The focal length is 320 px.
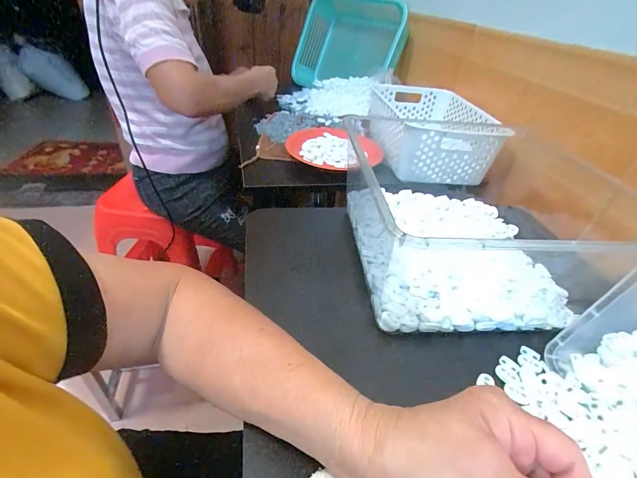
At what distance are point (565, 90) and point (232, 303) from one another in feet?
2.15

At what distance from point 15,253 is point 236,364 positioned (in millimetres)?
156

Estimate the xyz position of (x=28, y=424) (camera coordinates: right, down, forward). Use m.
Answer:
(-0.162, 0.103, 0.181)

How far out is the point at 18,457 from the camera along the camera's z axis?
169 millimetres

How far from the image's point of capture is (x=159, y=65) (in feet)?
1.97

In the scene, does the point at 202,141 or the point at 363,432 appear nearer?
the point at 363,432

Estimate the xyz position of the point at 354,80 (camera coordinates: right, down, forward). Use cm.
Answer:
(11.9, -52.8, 108.0)

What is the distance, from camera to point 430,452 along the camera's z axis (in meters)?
0.17

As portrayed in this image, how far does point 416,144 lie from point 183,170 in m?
0.58

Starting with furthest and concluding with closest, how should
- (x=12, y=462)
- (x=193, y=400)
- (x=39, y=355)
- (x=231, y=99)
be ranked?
(x=193, y=400)
(x=231, y=99)
(x=39, y=355)
(x=12, y=462)

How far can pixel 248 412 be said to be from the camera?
236 millimetres

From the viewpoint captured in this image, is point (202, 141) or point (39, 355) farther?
point (202, 141)

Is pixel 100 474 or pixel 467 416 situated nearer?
pixel 467 416

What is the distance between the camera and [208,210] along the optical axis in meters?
0.88

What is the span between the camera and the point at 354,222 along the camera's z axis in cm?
45.9

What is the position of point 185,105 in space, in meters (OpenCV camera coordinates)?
(-0.268, -0.270, 0.657)

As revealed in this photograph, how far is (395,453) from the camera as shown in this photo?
17.5cm

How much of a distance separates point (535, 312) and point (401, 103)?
62.8 cm

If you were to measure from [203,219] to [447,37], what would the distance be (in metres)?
0.80

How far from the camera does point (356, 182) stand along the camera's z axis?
58.7 cm

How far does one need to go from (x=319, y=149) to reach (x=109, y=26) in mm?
470

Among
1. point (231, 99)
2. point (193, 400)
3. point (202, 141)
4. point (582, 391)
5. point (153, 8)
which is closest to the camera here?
point (582, 391)

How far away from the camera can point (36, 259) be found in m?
0.20
